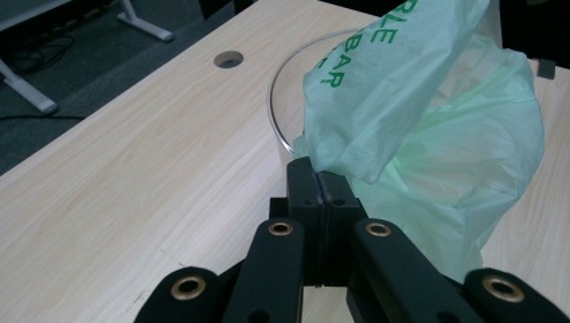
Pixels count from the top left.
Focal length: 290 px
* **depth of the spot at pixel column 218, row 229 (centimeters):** 30.7
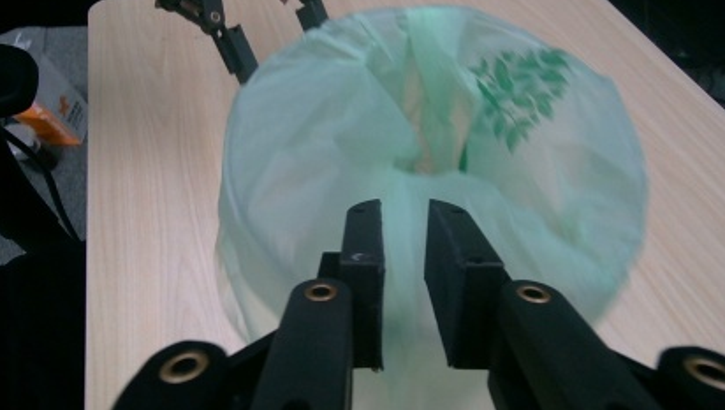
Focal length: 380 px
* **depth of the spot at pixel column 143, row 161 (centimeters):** 33.8
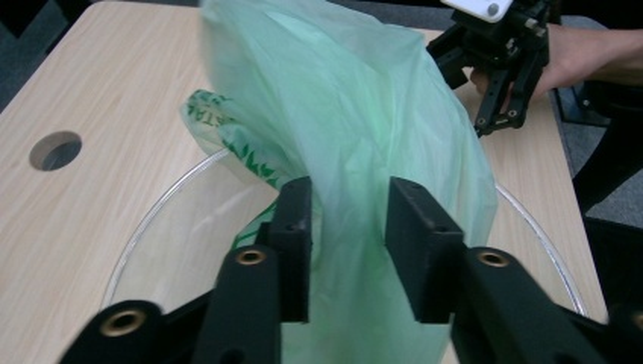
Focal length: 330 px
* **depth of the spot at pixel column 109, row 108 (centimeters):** 36.2
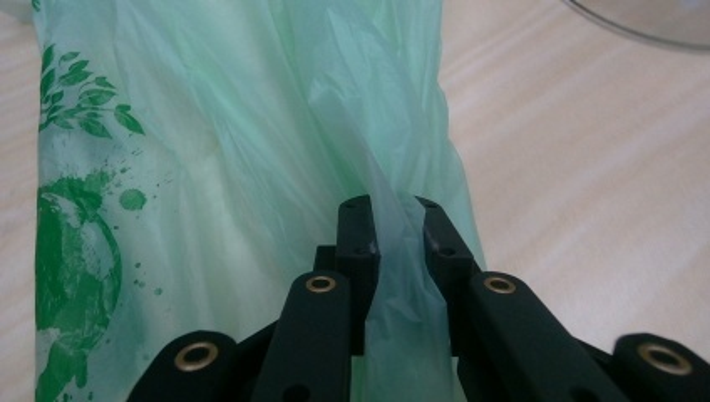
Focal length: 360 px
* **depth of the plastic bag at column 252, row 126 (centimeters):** 13.0
